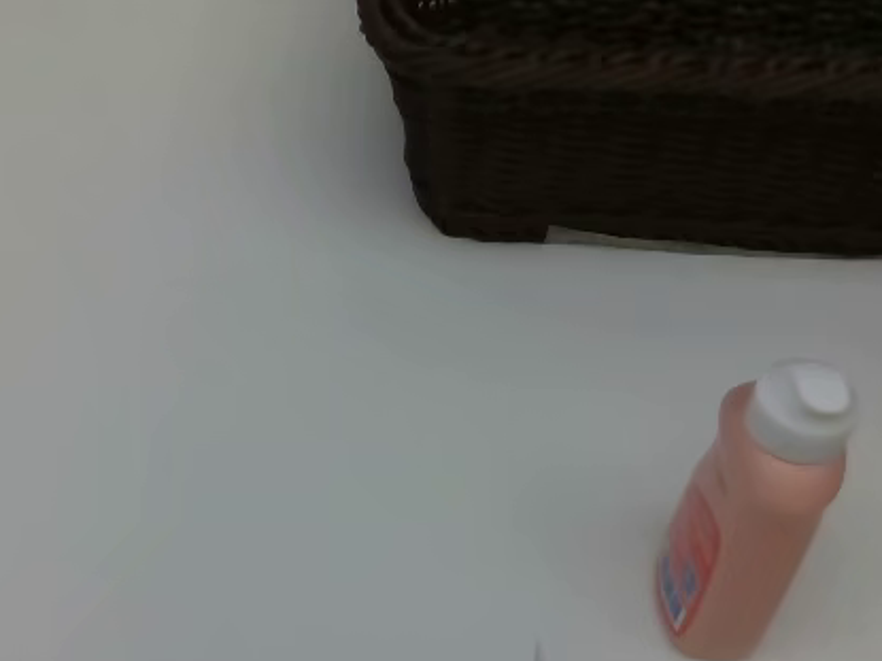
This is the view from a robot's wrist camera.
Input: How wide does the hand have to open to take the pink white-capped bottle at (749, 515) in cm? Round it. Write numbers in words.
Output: Four centimetres.
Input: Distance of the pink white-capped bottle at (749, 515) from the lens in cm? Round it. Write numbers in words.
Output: Thirty-five centimetres.
